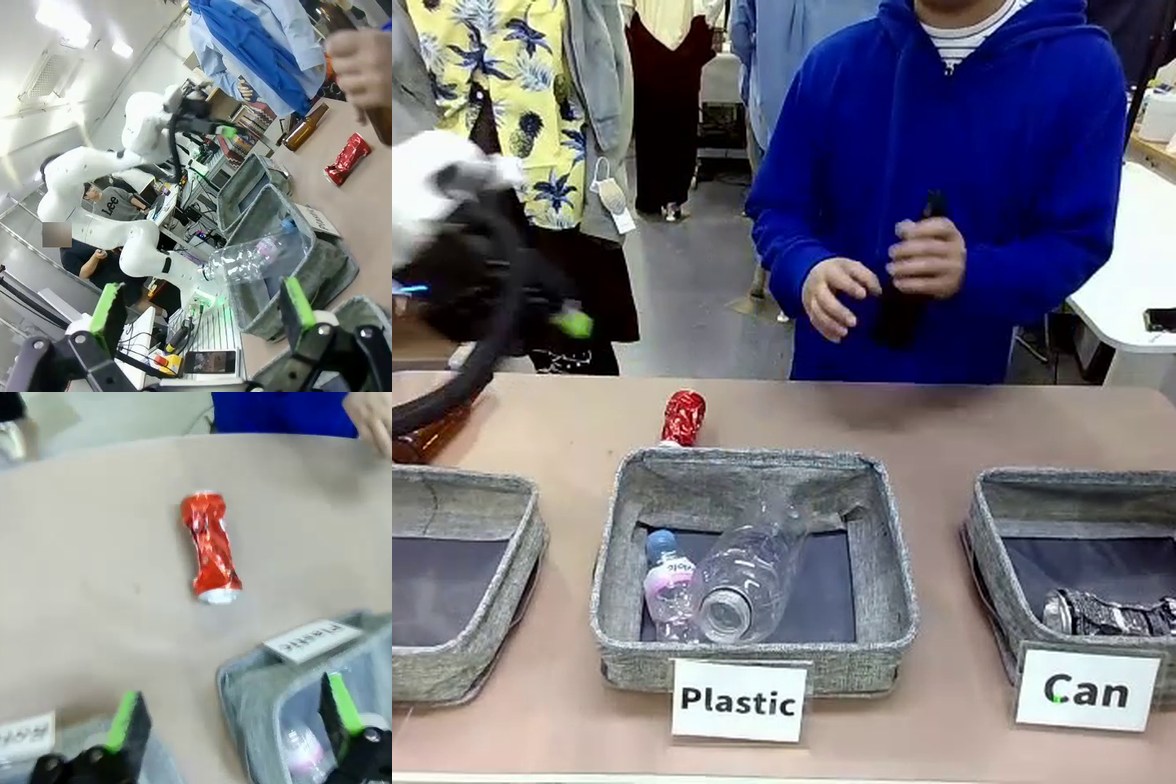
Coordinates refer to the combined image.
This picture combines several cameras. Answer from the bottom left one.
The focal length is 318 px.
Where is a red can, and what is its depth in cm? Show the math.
Pixel: (211, 547)
Edges: (199, 492), (220, 603)
Apparent size = √((220 - 199)² + (603 - 492)²) = 113 px
Physical size ≈ 13.1 cm
Distance from the camera = focal length · physical size / apparent size = 318 · 13.1 / 113 = 36.9 cm
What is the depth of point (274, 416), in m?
0.523
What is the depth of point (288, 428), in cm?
53.0
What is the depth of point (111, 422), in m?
1.363
